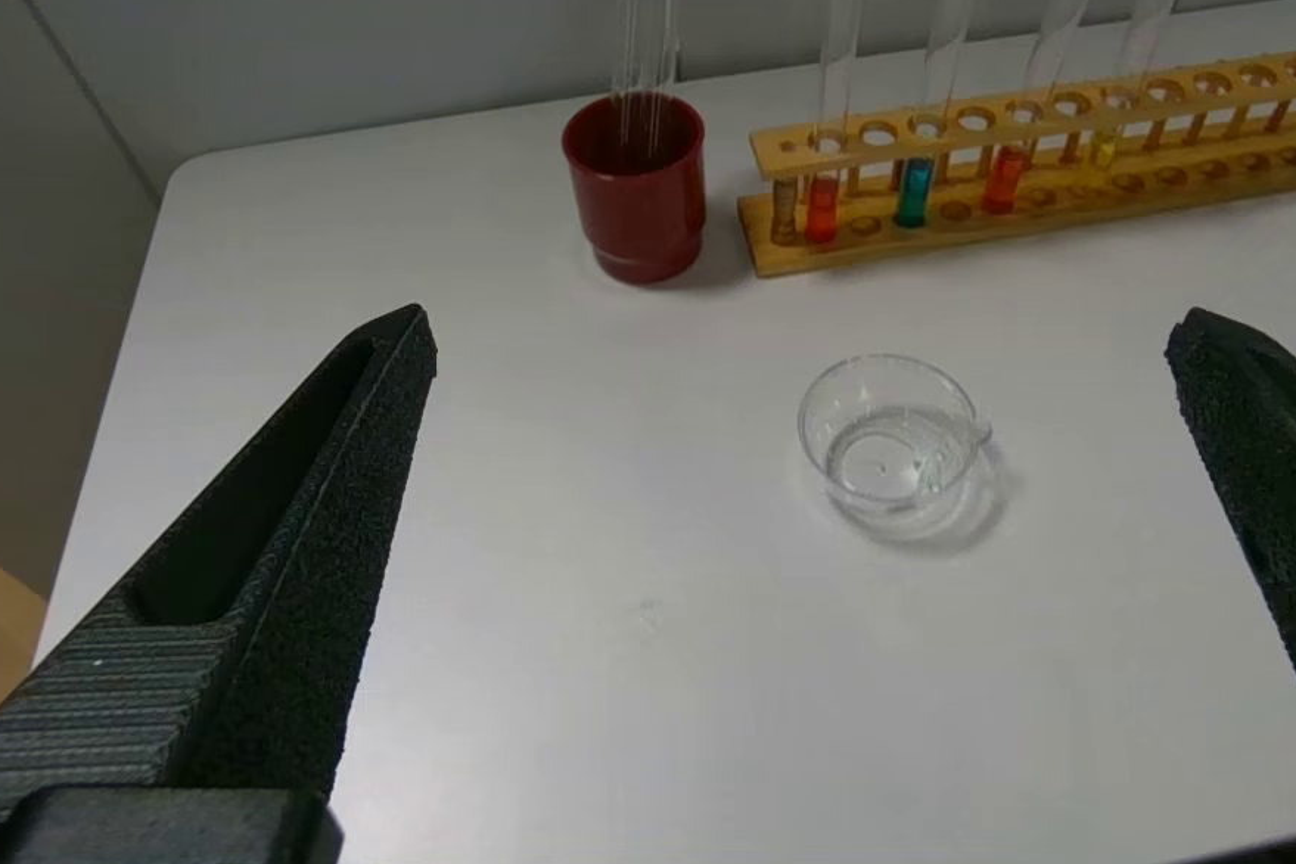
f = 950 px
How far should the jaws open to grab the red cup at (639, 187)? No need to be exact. About 71 millimeters
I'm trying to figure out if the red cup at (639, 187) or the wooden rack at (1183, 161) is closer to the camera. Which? The red cup
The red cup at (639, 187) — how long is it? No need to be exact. About 109 millimeters
